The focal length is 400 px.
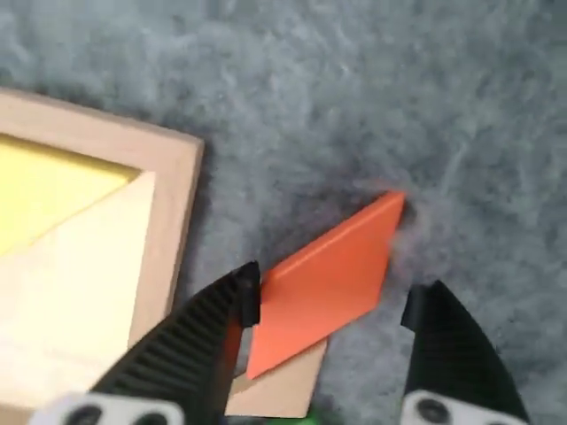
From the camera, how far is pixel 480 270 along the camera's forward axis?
124 millimetres

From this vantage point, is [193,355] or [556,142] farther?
[556,142]

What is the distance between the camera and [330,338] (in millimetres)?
132

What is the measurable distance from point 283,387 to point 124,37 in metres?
0.11

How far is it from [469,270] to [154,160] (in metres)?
0.10

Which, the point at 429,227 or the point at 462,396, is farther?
the point at 429,227

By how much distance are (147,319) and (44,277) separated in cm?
3.4

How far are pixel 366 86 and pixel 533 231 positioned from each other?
0.07m

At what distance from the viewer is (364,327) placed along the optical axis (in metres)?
0.13

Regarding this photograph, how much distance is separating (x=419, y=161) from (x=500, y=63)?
3.1cm

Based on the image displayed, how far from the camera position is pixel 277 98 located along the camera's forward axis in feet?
0.35

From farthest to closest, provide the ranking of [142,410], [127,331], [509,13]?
[127,331] > [509,13] > [142,410]

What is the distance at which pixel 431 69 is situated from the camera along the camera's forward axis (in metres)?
0.10

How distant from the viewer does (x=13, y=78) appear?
0.11 meters

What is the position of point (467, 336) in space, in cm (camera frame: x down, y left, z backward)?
(3.0, -4.3, -9.3)

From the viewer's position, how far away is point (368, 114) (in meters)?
0.11

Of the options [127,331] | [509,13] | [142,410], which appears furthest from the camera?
[127,331]

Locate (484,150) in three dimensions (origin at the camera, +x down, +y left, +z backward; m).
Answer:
(-0.016, -0.057, -0.112)

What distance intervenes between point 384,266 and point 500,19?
7.0cm

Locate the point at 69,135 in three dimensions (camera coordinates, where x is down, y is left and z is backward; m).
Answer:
(-0.018, 0.052, -0.101)

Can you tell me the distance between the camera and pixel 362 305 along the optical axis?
0.12 meters

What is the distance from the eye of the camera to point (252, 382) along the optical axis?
0.13m

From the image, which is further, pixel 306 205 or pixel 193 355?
pixel 306 205
